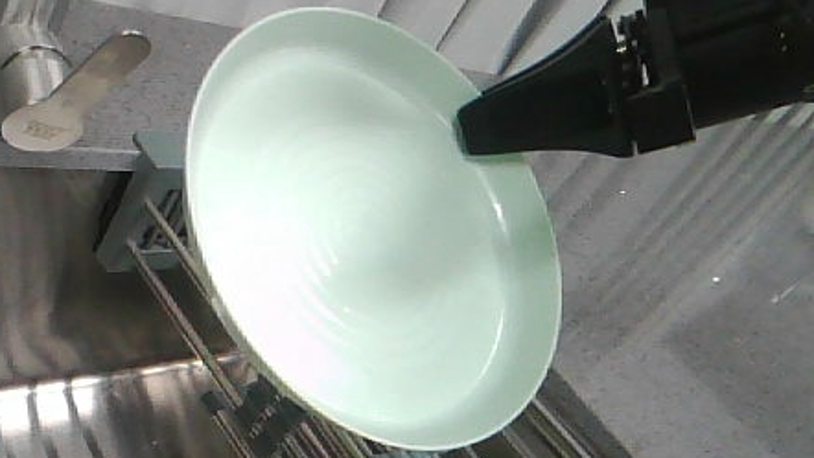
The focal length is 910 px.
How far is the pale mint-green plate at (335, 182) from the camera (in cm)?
34.5
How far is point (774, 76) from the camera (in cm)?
34.4
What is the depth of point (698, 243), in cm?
93.6
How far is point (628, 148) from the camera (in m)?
0.38
